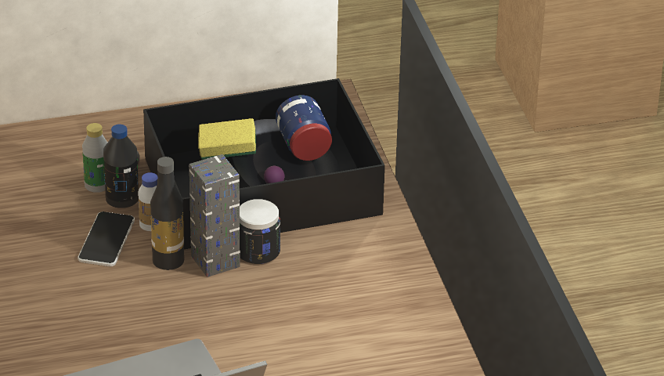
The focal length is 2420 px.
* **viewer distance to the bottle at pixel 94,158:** 4.67 meters
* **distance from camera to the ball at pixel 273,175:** 4.64 meters
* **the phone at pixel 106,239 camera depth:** 4.59 meters
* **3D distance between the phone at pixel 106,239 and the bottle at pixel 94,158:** 0.18 meters
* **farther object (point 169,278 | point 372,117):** point 372,117
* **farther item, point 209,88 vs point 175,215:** point 209,88
